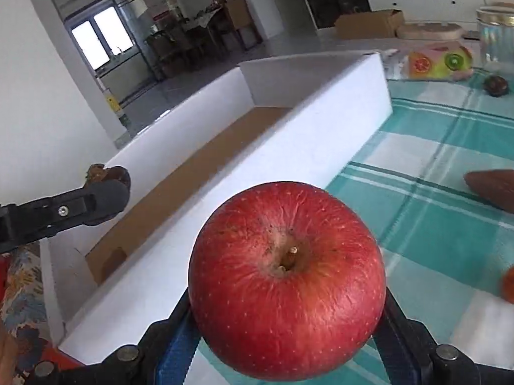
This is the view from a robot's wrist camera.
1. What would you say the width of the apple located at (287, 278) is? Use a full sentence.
To fit around the apple located at (287, 278), the fingers should spread 5.9cm.
